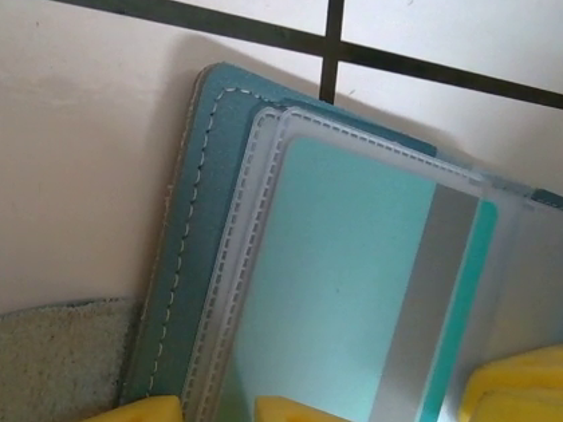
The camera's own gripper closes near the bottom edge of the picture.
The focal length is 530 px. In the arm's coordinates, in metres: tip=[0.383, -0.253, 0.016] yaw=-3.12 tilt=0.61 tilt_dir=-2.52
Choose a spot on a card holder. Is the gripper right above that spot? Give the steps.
Card holder: pixel (209, 236)
Going straight down, the gripper lands at: (212, 418)
Gap right in the picture ≈ -0.001 m
Gap up in the picture ≈ 0.033 m
Picture right, in the arm's axes = (cos(yaw), sin(yaw)) = (cos(-3.12), sin(-3.12)) = (-1.000, -0.022)
Picture up, in the arm's axes = (-sin(yaw), cos(yaw)) = (0.022, -1.000)
Move = gap right · picture right + gap up · picture up = -0.001 · (-1.000, -0.022) + 0.033 · (0.022, -1.000) = (0.002, -0.033) m
Target = tip + move = (0.383, -0.253) + (0.002, -0.033) = (0.385, -0.286) m
Length of the move = √(0.002² + (-0.033)²) = 0.033 m
Lined up (within 0.02 m)? 0.033 ≥ 0.02, so no
